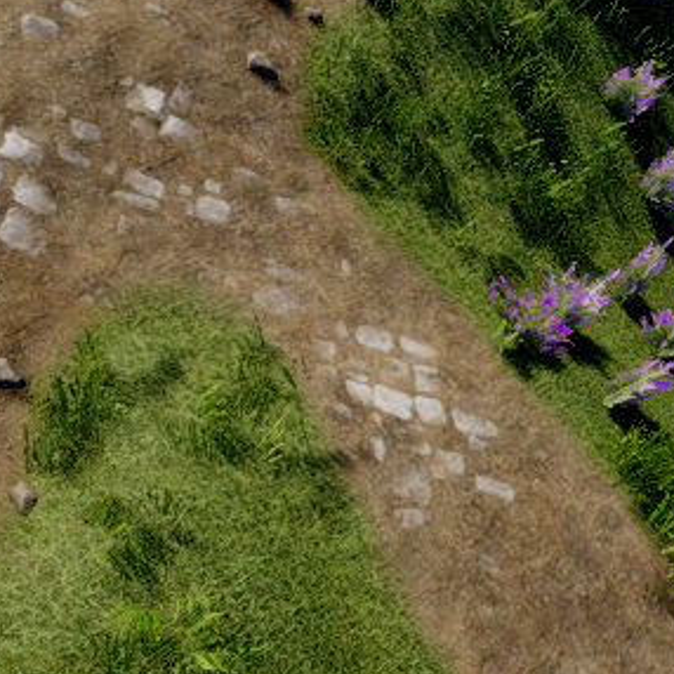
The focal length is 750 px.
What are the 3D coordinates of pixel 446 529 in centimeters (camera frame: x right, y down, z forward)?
(79, 141, 531)

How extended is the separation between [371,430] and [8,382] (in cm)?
259

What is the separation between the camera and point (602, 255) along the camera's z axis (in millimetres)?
8302

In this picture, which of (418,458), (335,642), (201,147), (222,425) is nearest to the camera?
(335,642)

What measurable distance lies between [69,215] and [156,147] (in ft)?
3.54

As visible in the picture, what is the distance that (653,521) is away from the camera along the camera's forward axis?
20.2 feet

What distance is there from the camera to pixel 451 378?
638cm

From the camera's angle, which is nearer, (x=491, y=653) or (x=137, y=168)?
(x=491, y=653)

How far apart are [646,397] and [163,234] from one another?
437 cm

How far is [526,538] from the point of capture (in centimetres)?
554

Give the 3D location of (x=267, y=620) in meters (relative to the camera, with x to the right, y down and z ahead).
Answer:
(-0.43, 1.77, 4.46)

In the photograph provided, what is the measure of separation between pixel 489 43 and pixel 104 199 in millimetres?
4625

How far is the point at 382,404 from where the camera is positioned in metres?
5.91

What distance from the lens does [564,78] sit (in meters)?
8.86

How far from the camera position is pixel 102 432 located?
5083 mm

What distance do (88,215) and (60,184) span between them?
0.30 m

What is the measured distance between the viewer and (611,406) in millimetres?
6710

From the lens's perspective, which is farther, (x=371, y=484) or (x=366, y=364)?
(x=366, y=364)

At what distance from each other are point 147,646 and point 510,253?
5.32 m

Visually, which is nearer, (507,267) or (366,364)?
(366,364)

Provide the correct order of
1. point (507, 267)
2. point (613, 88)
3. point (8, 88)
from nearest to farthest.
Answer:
1. point (8, 88)
2. point (507, 267)
3. point (613, 88)

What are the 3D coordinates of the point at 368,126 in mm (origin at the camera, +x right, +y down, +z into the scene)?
(308, -1999, 7847)

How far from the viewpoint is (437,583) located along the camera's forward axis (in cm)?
498
